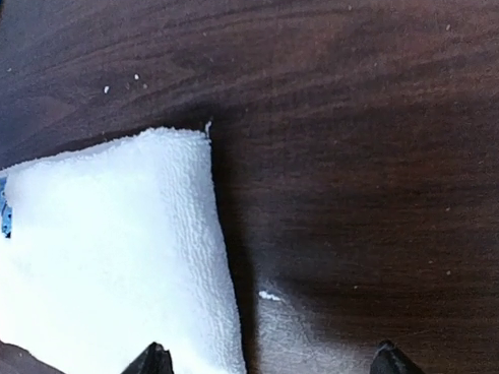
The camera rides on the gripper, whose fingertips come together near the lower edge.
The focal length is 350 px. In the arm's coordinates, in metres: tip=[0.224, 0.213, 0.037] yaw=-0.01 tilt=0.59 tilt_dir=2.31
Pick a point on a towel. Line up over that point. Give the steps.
Towel: at (109, 268)
Spot straight below the gripper: (303, 324)
Gap right in the picture ≈ -0.083 m
Gap up in the picture ≈ 0.016 m
Picture right, in the arm's axes = (cos(yaw), sin(yaw)) = (cos(-0.01), sin(-0.01)) = (1.000, -0.010)
Picture up, in the arm's axes = (-sin(yaw), cos(yaw)) = (0.010, 1.000)
Move = gap right * picture right + gap up * picture up = -0.083 * (1.000, -0.010) + 0.016 * (0.010, 1.000) = (-0.083, 0.017) m
Target = tip + move = (0.224, 0.213) + (-0.083, 0.017) = (0.141, 0.230) m
Distance to move = sqrt((-0.083)^2 + 0.017^2) = 0.085 m
Lined up already (within 0.02 m)? 0.085 >= 0.02, so no
